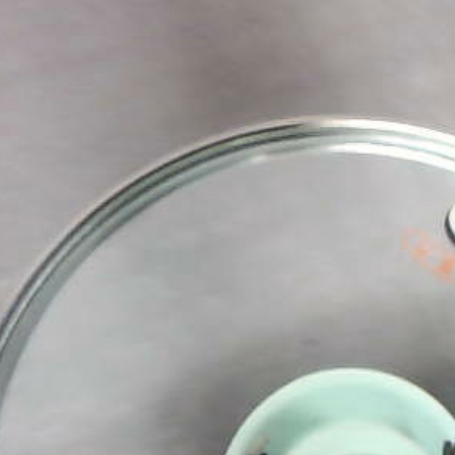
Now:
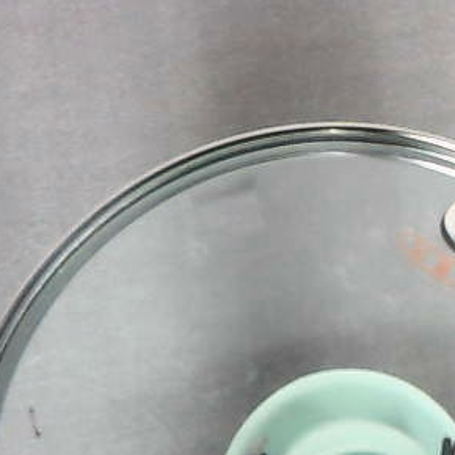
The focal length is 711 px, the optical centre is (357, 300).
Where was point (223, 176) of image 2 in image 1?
moved
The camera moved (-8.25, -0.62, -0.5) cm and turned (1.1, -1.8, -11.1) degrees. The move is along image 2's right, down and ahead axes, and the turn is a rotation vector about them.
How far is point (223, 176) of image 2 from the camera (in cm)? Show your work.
In image 1: it moved, so can't triangulate
Depth: about 16.4 cm
